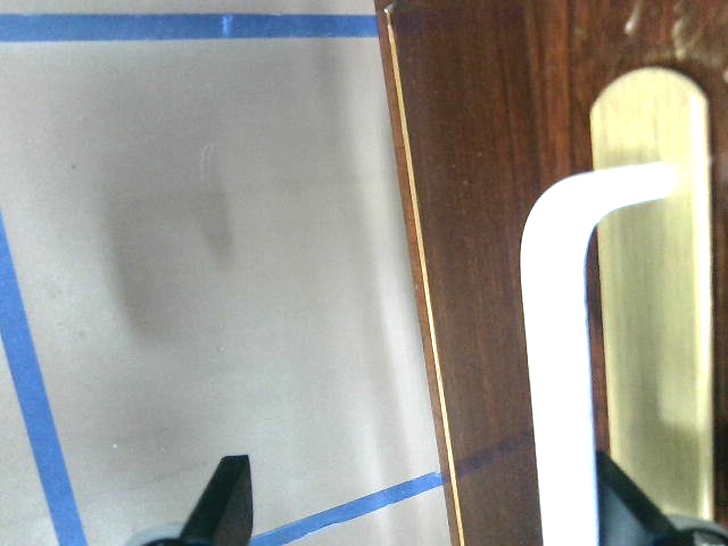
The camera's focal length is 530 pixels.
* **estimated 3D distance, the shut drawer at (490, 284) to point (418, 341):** 9.5 cm
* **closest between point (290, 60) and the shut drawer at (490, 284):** The shut drawer at (490, 284)
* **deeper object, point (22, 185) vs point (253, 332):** Point (253, 332)
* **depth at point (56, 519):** 22.8 cm
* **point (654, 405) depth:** 13.8 cm
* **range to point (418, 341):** 28.8 cm
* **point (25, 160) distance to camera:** 20.8 cm
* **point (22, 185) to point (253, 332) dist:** 11.2 cm
